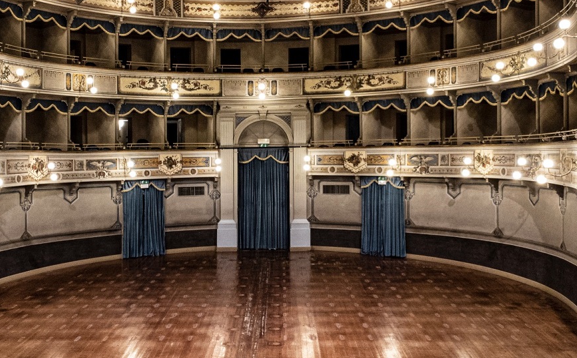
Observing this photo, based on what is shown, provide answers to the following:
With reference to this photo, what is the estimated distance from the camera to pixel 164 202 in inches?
958

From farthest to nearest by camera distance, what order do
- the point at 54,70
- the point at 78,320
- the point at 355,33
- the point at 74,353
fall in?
the point at 355,33, the point at 54,70, the point at 78,320, the point at 74,353

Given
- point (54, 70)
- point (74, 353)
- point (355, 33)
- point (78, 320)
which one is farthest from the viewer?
point (355, 33)

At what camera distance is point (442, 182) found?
2310 cm

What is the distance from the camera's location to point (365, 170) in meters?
23.7

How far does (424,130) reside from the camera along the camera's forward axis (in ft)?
79.2

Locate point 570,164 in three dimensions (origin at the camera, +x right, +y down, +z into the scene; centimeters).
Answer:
(672, -36, 1423)

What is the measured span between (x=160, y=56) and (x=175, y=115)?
8.79 feet

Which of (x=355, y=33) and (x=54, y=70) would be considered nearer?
(x=54, y=70)

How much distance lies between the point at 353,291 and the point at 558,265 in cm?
612

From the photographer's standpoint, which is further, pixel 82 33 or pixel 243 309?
pixel 82 33

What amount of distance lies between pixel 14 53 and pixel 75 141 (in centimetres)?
444

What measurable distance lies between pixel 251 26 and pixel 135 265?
11193 mm

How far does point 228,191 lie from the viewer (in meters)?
25.1

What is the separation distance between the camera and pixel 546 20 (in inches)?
744

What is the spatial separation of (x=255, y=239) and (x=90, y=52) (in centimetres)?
1076

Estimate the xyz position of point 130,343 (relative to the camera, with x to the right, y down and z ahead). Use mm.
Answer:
(-3776, 3920, 13645)

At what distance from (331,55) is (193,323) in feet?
48.0

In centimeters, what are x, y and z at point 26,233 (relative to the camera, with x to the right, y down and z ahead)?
(-952, 198, 2035)

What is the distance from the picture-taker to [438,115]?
24.1 meters

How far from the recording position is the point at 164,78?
2317cm

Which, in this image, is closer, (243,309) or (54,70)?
(243,309)

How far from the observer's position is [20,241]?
65.9 feet
